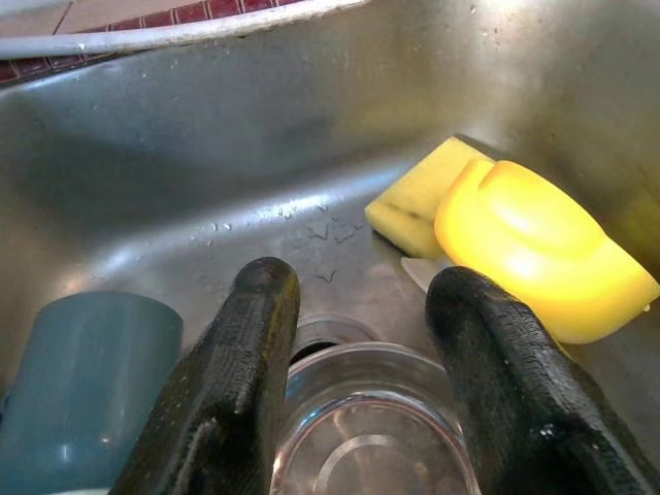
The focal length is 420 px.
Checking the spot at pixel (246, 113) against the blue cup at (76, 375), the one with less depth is the blue cup at (76, 375).
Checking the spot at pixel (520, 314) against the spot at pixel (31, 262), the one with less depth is the spot at pixel (520, 314).
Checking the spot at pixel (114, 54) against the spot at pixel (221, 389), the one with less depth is the spot at pixel (221, 389).
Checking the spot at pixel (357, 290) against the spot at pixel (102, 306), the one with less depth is the spot at pixel (102, 306).
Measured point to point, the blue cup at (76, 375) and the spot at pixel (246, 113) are 0.173 m apart.
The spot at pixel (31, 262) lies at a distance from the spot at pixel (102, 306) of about 0.081 m.
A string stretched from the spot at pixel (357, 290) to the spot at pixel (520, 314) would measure 0.213 m.
